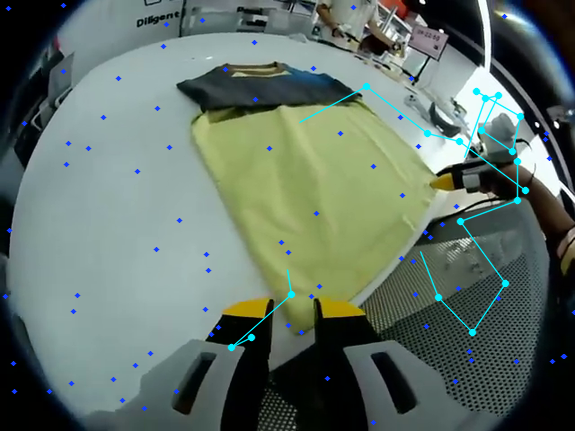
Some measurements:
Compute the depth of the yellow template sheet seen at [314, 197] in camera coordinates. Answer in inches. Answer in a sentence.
The z-distance from the camera to the yellow template sheet seen at [314, 197] is 7.0 in.
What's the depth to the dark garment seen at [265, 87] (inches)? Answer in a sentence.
The range from the camera to the dark garment seen at [265, 87] is 10.4 in.
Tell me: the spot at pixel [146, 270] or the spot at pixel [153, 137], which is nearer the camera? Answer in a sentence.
Of the spot at pixel [146, 270] and the spot at pixel [153, 137], the camera is closer to the spot at pixel [146, 270].
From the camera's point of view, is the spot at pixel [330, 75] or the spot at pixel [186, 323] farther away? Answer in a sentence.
For the spot at pixel [186, 323] versus the spot at pixel [330, 75], the deeper object is the spot at pixel [330, 75].
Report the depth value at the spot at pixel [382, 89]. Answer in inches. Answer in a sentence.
In camera coordinates, the spot at pixel [382, 89] has a depth of 21.0 in.
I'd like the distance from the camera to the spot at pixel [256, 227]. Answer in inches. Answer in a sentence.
Judging by eye, the spot at pixel [256, 227] is 5.8 in from the camera.
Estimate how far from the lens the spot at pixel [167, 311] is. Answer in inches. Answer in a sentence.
The spot at pixel [167, 311] has a depth from the camera of 4.0 in.
